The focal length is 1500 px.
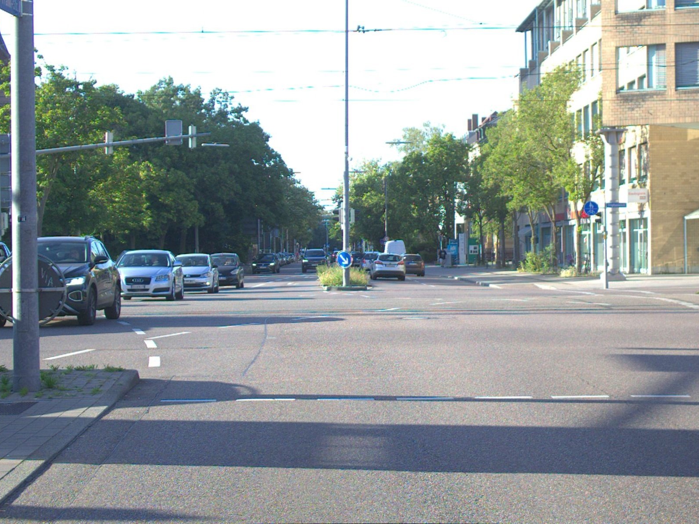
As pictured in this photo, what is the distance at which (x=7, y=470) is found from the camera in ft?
31.3

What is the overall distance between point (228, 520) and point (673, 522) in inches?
93.5

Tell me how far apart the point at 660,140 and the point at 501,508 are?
70.7 meters

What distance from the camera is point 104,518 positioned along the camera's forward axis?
806 cm

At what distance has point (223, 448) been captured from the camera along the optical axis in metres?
10.5

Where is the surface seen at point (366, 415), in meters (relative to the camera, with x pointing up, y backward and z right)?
(-1.26, -12.34, 0.14)

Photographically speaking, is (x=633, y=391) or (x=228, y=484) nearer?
(x=228, y=484)

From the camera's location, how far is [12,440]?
10.9 metres

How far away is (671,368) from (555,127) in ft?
201

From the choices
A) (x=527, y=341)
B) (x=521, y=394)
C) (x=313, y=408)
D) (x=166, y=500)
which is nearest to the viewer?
(x=166, y=500)

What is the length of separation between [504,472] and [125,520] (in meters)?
2.60

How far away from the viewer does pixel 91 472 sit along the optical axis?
960 centimetres

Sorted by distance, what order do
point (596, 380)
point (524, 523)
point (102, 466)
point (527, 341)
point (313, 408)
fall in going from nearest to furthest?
point (524, 523)
point (102, 466)
point (313, 408)
point (596, 380)
point (527, 341)

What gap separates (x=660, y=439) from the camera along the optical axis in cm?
1095

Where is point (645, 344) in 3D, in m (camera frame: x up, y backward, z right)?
(-1.06, -19.44, 3.85)

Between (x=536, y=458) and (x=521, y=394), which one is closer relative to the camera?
(x=536, y=458)

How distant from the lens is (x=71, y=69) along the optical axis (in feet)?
257

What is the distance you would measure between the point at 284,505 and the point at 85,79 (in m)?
71.6

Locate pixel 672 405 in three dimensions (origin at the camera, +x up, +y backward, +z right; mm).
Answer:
(-1238, -12954, 2802)

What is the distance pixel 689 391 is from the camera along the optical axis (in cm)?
1399

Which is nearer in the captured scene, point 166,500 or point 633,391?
point 166,500

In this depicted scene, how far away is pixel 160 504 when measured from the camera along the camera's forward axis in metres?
8.48

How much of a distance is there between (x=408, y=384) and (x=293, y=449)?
4348 mm
